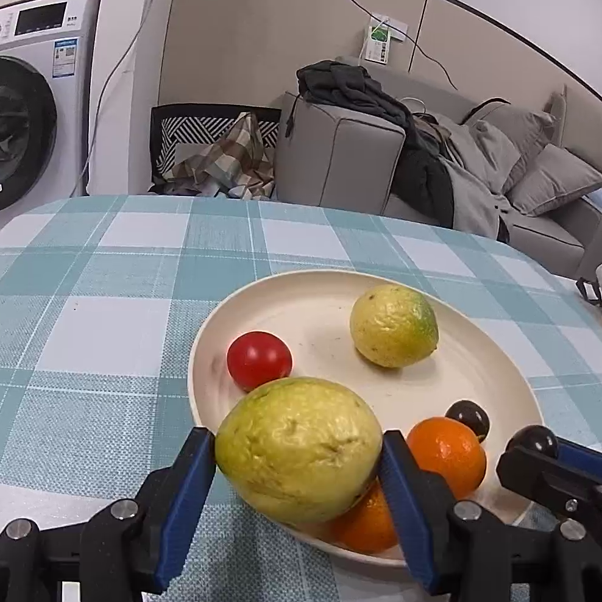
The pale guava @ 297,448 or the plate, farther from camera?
The plate.

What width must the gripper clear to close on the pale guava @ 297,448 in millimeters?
46 mm.

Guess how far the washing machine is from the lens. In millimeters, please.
791 mm.

